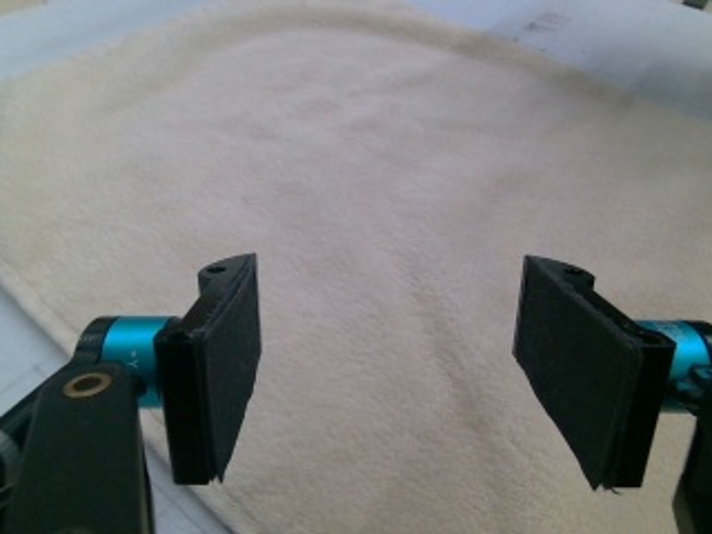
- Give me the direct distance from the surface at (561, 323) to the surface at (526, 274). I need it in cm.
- Approx. 2.0 cm.
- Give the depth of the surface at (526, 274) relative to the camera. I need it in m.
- Approx. 0.107 m.
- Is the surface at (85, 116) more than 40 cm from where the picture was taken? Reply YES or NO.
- NO.
